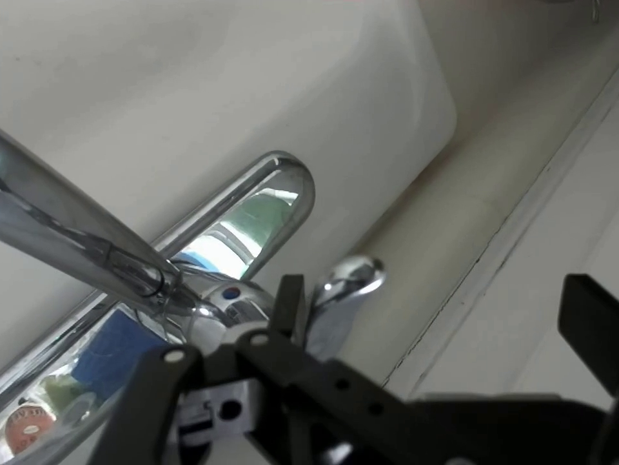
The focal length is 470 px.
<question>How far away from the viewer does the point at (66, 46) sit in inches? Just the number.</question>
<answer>16.6</answer>
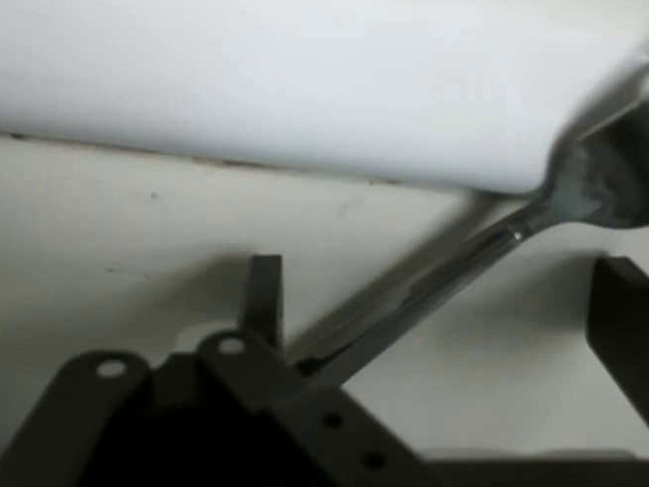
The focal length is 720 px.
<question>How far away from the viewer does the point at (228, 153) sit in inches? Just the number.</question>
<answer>5.8</answer>
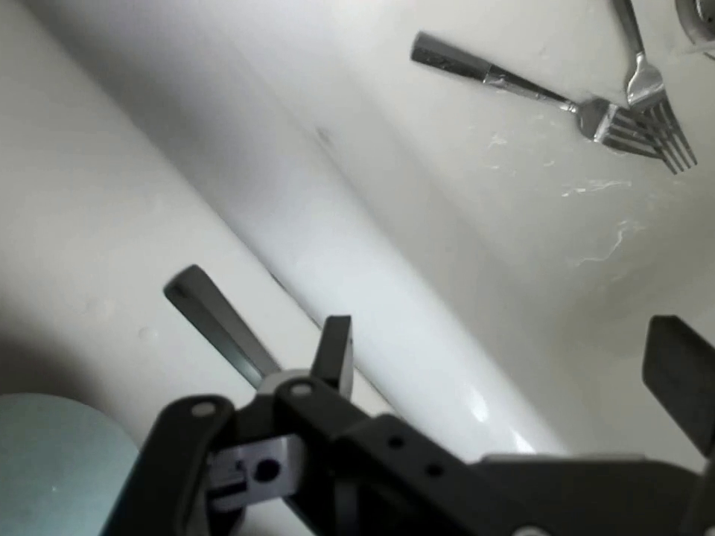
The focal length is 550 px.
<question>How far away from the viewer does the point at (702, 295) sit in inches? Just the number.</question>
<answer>14.6</answer>
